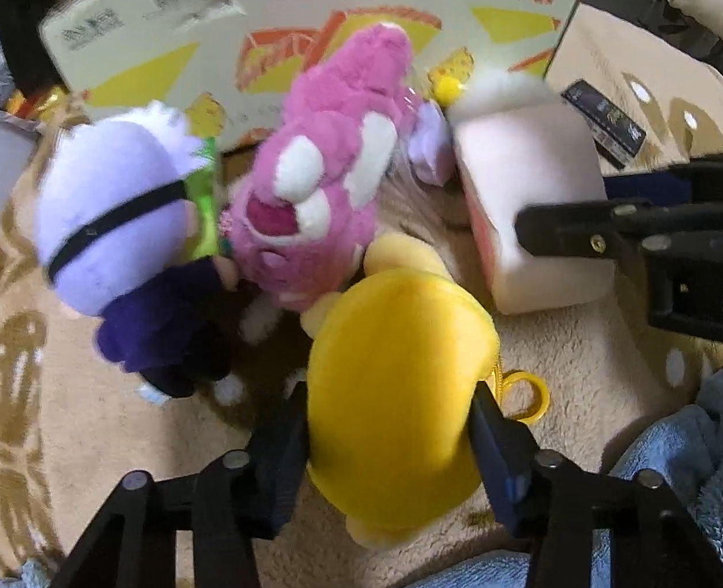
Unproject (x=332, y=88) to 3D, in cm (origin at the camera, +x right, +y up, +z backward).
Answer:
(-1.2, 7.6, -11.8)

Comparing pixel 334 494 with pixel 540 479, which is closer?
pixel 540 479

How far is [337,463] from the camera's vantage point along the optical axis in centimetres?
9.5

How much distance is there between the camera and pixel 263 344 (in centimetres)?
14.8

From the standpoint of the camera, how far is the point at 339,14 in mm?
111

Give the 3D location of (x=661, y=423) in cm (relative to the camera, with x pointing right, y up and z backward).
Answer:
(15.0, -6.6, -12.3)

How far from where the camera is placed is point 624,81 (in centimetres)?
21.7

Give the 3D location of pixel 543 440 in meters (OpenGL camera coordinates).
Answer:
(0.078, -0.064, -0.131)

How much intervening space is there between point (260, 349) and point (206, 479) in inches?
3.20

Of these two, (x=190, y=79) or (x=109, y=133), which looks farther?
(x=190, y=79)

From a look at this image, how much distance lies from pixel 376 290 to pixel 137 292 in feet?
0.25

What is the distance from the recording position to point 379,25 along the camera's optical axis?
116 millimetres

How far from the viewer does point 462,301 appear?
0.10 meters

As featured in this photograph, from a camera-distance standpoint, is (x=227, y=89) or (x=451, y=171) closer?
(x=227, y=89)

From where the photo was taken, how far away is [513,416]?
0.14 metres

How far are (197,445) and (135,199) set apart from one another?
102mm

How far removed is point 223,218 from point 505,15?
15.9 cm

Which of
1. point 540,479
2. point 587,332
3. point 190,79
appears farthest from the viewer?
point 587,332

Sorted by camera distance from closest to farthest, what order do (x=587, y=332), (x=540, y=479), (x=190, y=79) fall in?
(x=540, y=479) → (x=190, y=79) → (x=587, y=332)

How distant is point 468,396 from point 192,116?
16.2 cm

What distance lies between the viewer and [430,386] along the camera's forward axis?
0.09m

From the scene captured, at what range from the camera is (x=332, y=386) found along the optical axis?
0.10m

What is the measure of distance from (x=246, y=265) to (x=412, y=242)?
61 mm
